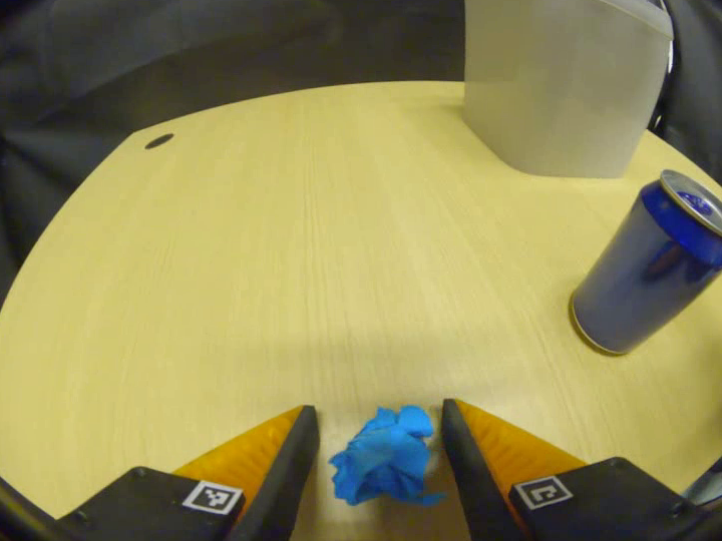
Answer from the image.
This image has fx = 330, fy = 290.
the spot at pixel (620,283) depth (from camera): 13 cm
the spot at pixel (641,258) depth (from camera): 11 cm
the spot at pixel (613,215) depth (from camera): 25 cm
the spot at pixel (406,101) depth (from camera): 46 cm
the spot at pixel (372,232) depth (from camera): 24 cm
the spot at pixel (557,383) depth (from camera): 15 cm
